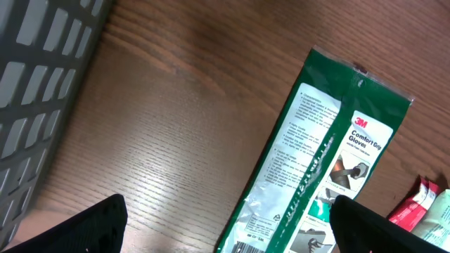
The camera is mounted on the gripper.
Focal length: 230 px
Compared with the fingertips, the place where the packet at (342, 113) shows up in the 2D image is higher.
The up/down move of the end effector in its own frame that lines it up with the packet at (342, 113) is 1.0 inches down.
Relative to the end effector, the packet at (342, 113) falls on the right.
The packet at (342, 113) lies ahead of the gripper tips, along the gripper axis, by 6.5 inches.
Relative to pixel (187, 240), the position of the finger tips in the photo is higher.
